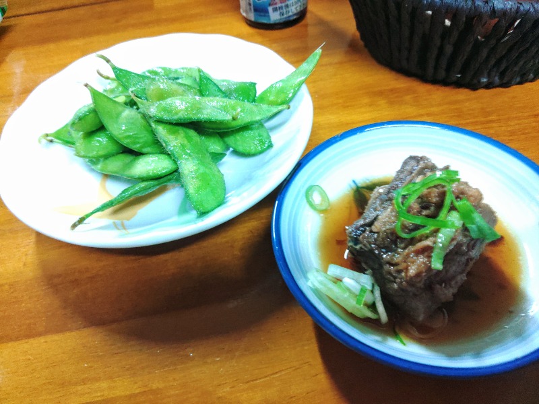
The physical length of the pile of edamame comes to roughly 4.8 inches.
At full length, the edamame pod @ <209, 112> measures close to 2.5 inches.
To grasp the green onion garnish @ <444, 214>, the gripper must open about 1.5 inches.
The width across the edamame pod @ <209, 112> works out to 0.5 inches.
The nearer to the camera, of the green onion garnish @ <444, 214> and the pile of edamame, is the green onion garnish.
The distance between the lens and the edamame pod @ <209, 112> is 8.2 inches.
